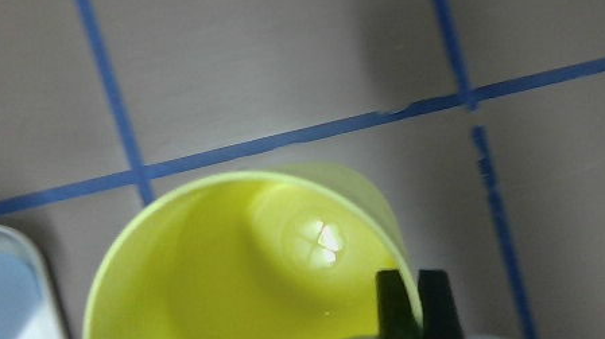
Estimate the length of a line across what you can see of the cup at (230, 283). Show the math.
Actual size ≈ 7.6 cm
Edge pixels: (86, 310), (403, 252)
Apparent size = sqrt((403 - 86)^2 + (310 - 252)^2) = 322 px
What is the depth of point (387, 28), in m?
0.437
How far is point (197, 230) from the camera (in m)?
0.191
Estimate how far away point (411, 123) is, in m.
0.443
